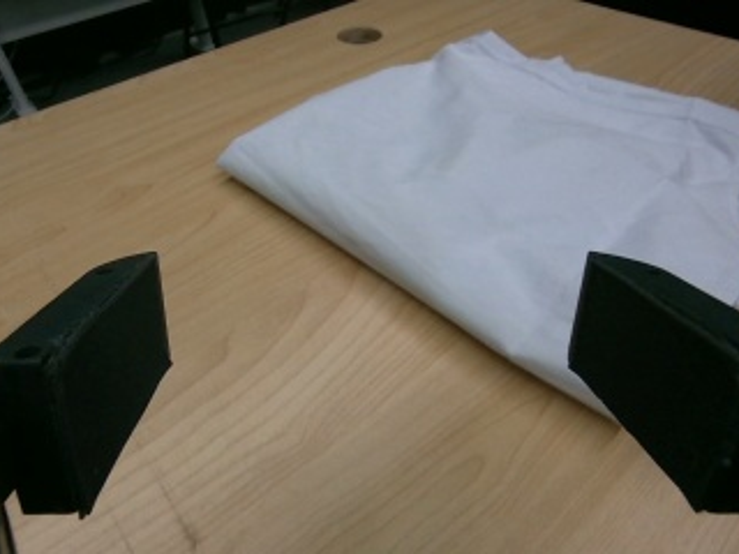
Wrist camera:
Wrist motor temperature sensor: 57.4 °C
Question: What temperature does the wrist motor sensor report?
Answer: 57.4 °C

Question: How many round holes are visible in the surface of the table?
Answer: One round hole

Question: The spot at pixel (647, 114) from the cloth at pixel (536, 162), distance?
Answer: 15.5 centimetres

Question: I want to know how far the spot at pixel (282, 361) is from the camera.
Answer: 25.6 centimetres

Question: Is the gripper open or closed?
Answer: The gripper is open

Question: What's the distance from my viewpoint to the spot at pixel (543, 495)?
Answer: 21.3 centimetres

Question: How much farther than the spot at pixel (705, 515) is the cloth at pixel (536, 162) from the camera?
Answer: 9.3 centimetres

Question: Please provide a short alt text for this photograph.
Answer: A folded white cloth lies on a light wooden table in front of two black gripper fingers.

